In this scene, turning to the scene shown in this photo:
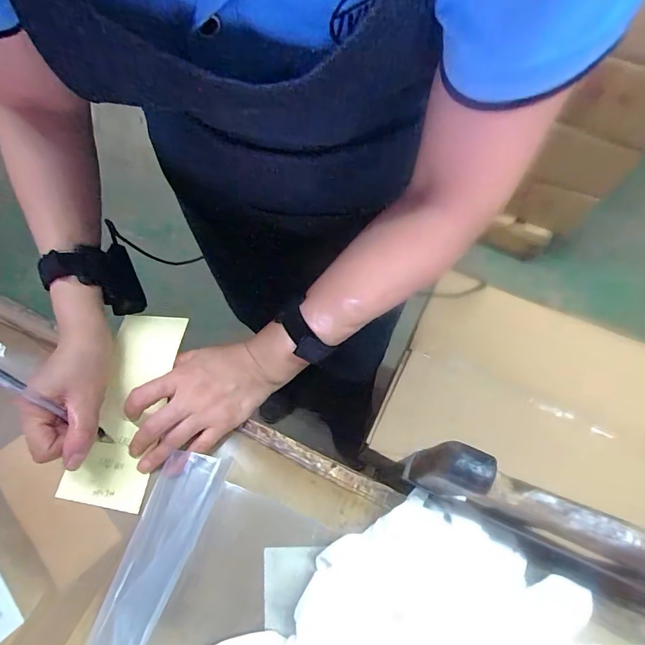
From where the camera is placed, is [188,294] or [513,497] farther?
[188,294]

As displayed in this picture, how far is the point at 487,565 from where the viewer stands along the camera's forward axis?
0.328m

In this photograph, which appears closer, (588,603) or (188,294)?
(588,603)

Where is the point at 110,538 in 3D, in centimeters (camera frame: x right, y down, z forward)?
(-20.6, 21.1, 36.1)

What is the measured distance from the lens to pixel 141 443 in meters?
0.352

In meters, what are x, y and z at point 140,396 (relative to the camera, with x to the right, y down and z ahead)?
(-0.160, 0.067, 0.341)

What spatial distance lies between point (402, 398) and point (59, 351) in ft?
1.590

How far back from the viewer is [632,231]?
183.7cm

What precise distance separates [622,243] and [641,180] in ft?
0.921

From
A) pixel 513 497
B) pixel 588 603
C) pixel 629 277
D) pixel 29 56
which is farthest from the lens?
pixel 629 277

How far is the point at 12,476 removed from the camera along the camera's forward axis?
31.9 cm

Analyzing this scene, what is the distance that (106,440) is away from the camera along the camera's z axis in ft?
1.173

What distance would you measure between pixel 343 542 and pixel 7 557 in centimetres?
29.9

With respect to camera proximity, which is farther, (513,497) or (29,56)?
(29,56)

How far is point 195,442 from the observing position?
35.0cm

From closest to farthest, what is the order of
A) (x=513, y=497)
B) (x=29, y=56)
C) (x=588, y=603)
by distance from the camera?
1. (x=513, y=497)
2. (x=588, y=603)
3. (x=29, y=56)

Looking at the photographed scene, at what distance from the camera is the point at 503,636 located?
31.0 cm

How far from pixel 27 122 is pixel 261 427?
335 millimetres

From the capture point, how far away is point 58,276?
1.162 ft

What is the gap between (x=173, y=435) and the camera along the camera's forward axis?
34.1 centimetres

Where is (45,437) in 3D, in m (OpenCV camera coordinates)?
(-0.224, 0.094, 0.305)

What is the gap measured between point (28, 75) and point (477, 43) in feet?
1.176

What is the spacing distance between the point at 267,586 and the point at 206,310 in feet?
2.765
